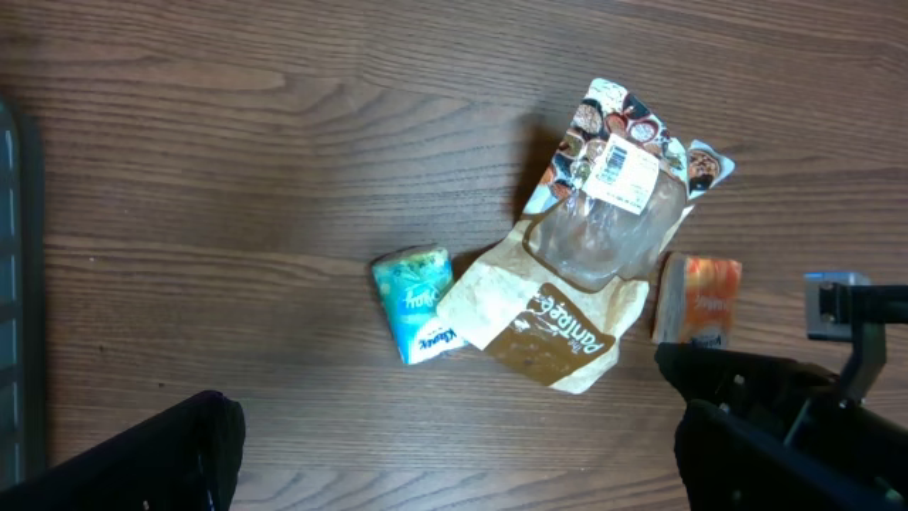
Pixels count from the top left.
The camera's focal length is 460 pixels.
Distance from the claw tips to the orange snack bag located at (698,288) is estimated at 0.316 m.
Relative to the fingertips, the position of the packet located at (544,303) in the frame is higher.
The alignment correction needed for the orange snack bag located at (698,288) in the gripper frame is 0.185 m right and 0.104 m down.
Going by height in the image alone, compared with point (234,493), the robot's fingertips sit higher.
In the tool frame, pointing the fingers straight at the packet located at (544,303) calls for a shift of 0.058 m right and 0.089 m down.
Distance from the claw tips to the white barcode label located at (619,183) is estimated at 0.240 m.
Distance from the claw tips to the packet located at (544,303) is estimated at 0.218 m.
